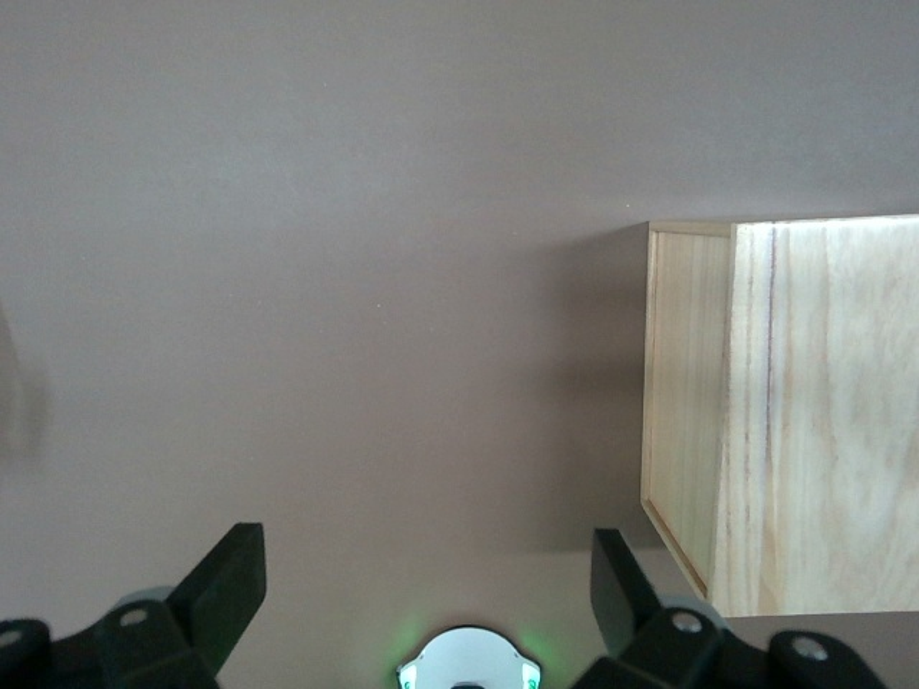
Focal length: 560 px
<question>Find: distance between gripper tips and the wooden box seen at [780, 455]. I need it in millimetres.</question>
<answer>396mm</answer>
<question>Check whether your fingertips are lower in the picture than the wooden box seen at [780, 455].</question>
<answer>yes</answer>
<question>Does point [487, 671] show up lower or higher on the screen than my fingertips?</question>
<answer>lower</answer>
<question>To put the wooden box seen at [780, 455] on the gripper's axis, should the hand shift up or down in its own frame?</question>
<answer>down</answer>
